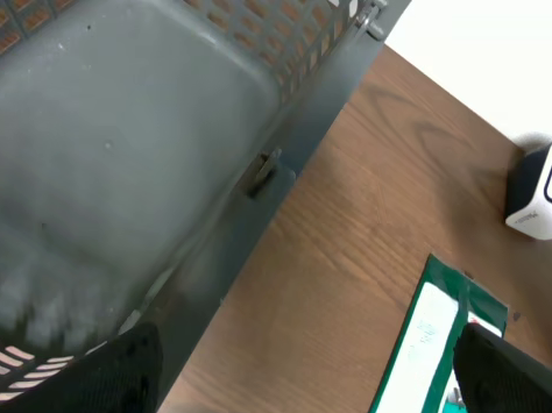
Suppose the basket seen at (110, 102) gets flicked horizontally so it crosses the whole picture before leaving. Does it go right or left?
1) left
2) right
2
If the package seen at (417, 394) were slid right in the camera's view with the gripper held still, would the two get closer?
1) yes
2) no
2
